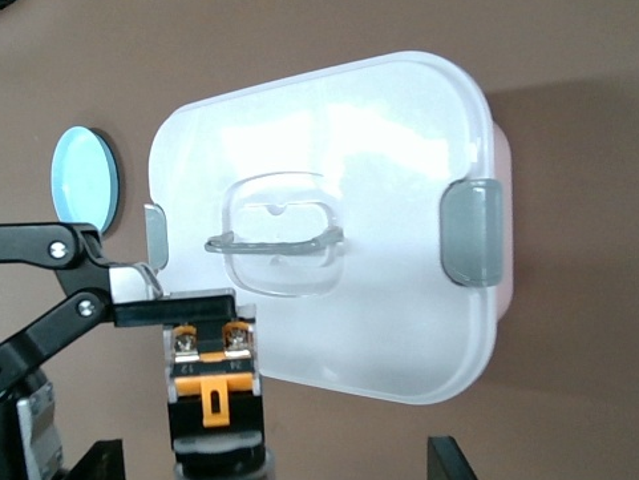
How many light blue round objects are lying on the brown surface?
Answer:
Just one
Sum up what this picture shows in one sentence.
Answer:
A robot's or gripper's black and orange parts are seen in front of a lidded container and a small light blue round object on a brown surface.
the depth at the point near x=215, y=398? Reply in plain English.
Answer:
It's 8 inches away.
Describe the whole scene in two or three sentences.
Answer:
A container with a whitish translucent lid, a folding handle and grey side clips sits on a plain brown surface. A small light blue round object lies to its left. Black mechanical parts with some orange pieces reach in from the lower left, and another dark piece pokes in at the bottom edge.
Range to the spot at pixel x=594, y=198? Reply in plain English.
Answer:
I'd say 16 inches.
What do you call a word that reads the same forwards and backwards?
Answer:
A palindrome
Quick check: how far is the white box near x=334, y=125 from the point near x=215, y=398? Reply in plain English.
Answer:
Roughly 9 inches.
